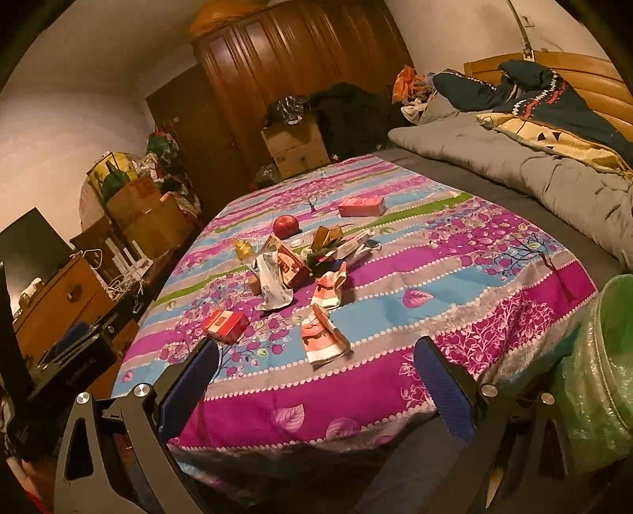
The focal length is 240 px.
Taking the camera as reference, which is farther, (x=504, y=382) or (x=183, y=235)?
(x=183, y=235)

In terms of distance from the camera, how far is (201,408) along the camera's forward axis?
0.955 ft

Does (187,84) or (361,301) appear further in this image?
(187,84)

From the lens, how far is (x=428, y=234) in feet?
1.63

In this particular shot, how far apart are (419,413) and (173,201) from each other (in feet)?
7.17

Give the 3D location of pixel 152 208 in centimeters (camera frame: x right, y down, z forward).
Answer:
(-120.3, -44.7, 145.9)

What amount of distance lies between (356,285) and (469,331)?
0.21 meters

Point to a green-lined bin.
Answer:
(601,376)

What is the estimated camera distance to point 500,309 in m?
0.26

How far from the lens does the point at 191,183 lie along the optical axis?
2.50 metres

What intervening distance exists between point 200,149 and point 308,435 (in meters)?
2.98

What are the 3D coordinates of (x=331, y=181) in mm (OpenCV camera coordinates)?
(71, -419, 1101)

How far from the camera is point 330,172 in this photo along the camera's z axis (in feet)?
4.07

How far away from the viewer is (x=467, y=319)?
289 millimetres

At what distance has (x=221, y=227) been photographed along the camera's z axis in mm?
1071

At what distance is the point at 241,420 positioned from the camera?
0.874 feet

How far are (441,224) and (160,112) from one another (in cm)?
332.4

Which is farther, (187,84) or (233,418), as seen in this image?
(187,84)
